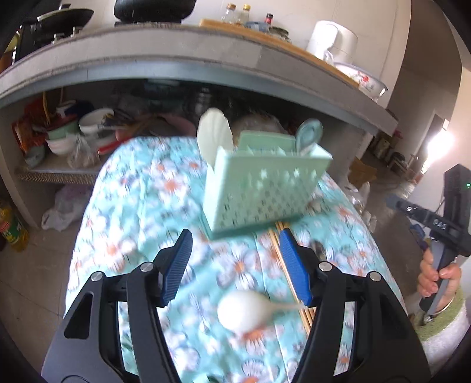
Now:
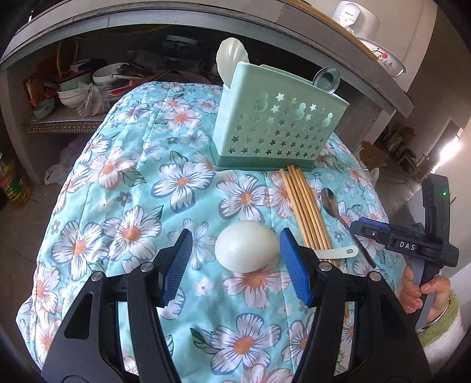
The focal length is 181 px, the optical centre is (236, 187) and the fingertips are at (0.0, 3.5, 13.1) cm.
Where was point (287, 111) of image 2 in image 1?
[270, 183]
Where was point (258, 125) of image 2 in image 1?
[244, 201]
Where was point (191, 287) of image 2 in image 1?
[203, 346]
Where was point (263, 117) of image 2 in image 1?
[248, 194]
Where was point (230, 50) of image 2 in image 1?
[210, 127]
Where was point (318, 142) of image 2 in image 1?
[303, 197]
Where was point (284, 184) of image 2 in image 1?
[273, 244]
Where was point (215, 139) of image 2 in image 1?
[205, 211]
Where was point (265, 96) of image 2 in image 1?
[249, 177]
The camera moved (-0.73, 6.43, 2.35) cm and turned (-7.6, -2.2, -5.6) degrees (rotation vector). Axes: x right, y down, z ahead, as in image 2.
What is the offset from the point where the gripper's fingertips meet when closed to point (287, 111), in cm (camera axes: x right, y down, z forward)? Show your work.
Match in image 1: (270, 183)
Lens distortion: too large to triangulate
Estimated depth ~ 20.8 cm
Right of the camera ~ 6.4 cm
Down from the camera ~ -9.5 cm
From the fingertips = (right, down, depth) - fingertips = (6.4, -9.5, 20.8) - (0.0, 3.5, 13.1) = (6.4, -13.0, 7.7) cm
Is that point where the fingertips would close? no
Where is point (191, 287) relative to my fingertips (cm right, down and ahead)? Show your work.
Match in image 1: (203, 346)
Lens distortion: too large to triangulate
Estimated depth ~ 13.9 cm
Right of the camera ~ -4.0 cm
Down from the camera ~ 8.8 cm
From the fingertips = (right, down, depth) - fingertips = (-4.0, 8.8, 13.9) - (0.0, 3.5, 13.1) = (-4.0, 5.3, 0.8) cm
Is that point where the fingertips would close? no
